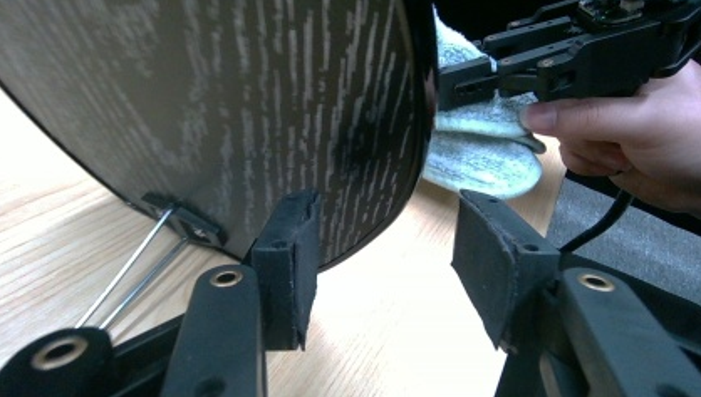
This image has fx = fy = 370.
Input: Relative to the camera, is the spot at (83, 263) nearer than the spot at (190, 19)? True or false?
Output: False.
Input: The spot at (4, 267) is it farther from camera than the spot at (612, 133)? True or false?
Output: False.
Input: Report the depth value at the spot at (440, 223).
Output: 9.2 in.
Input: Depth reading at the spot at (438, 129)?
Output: 8.9 in.
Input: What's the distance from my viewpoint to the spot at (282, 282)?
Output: 2.9 in.
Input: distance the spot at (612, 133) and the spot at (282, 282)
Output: 8.2 in.
